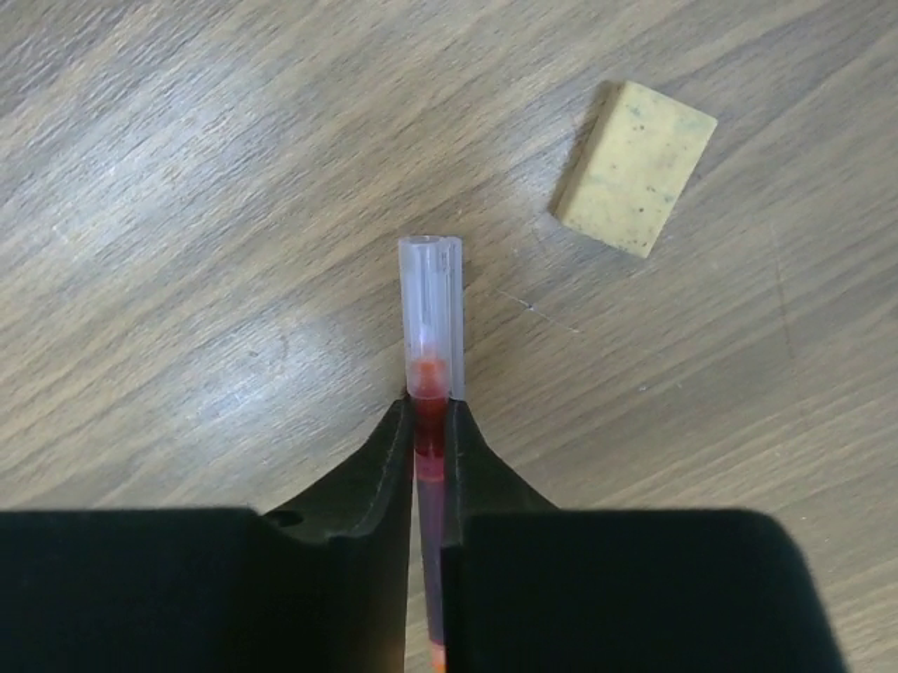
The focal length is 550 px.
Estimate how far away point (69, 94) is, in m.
0.124
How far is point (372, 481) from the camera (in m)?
0.091
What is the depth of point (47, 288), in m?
0.141
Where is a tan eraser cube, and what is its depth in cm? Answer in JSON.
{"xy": [647, 140], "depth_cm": 11.4}
